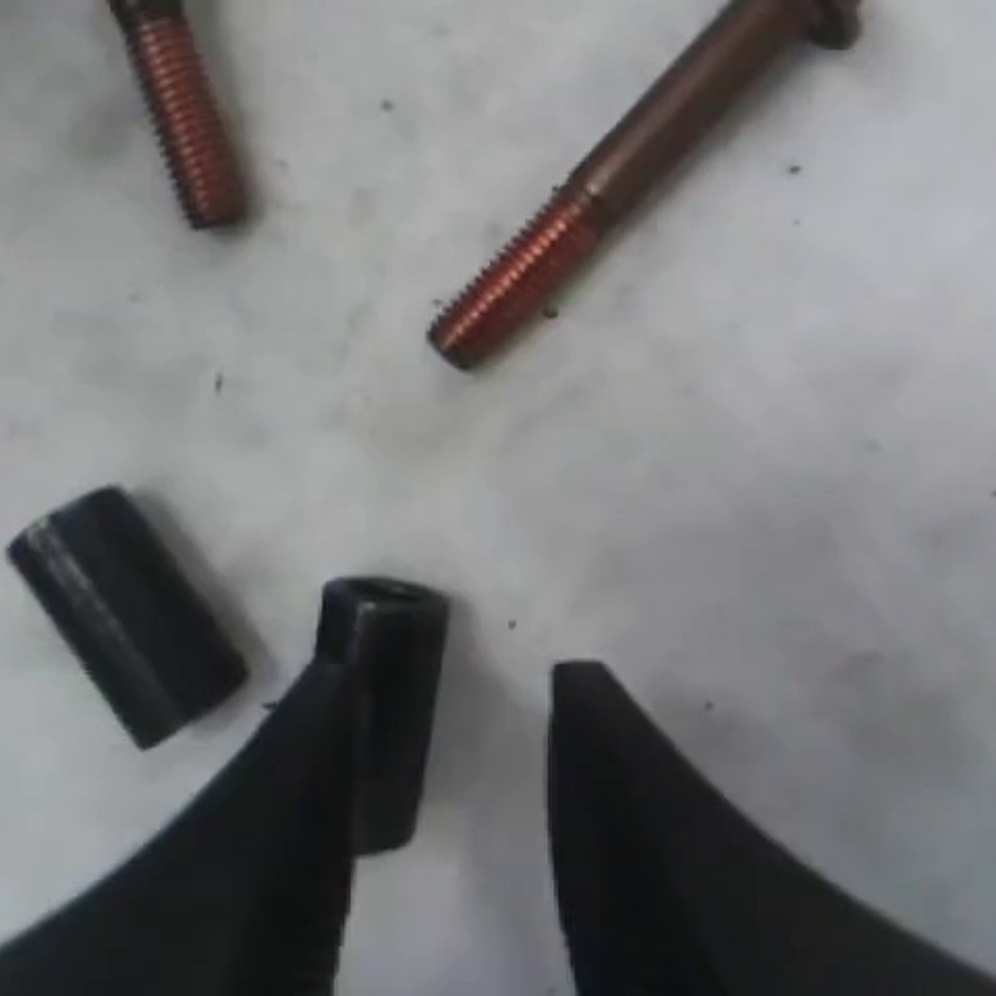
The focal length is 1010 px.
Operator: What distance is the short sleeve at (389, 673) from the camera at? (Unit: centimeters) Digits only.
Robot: 13.6
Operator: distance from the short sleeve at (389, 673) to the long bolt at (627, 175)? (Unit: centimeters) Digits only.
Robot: 7.4
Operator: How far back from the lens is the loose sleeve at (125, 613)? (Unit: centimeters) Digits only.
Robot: 13.7
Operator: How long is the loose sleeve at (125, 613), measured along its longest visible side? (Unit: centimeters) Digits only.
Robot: 3.4
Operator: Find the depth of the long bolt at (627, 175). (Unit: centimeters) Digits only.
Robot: 13.5
